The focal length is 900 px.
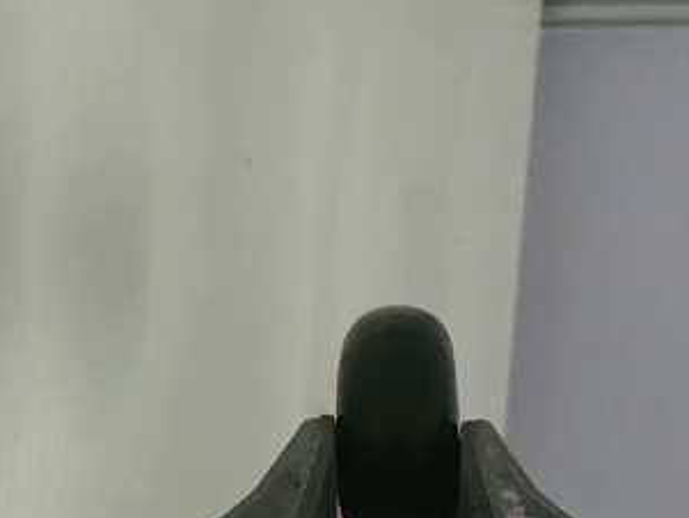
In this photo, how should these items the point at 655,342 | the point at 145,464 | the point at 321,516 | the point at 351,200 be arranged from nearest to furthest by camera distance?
the point at 321,516, the point at 145,464, the point at 351,200, the point at 655,342

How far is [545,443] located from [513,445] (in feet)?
0.09

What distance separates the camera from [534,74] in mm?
711

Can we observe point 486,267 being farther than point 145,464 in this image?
Yes

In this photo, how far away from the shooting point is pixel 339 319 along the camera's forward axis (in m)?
0.36

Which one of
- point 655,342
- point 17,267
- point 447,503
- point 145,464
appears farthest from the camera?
point 655,342

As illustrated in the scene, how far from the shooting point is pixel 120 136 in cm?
22.6

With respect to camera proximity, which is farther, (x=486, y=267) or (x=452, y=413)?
(x=486, y=267)

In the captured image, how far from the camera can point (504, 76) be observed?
0.61 meters

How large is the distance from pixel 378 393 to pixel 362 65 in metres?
0.25

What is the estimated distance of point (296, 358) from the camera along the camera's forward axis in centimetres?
32.7

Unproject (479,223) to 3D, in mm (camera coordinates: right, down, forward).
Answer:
(87, -22, 571)

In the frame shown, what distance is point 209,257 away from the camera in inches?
10.53

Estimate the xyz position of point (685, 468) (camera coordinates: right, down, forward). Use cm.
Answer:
(28.0, 17.2, 70.3)

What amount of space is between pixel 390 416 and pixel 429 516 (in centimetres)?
1.7

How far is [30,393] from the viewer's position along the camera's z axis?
0.20 metres

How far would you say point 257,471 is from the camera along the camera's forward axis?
12.00 inches

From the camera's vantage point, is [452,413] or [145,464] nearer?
[452,413]

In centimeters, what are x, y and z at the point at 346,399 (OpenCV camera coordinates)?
(0.1, 2.3, 14.4)

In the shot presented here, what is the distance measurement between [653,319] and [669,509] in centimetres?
15.7

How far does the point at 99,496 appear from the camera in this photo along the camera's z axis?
0.23 m

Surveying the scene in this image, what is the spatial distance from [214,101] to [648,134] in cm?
55.8

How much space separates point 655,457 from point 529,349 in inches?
5.42
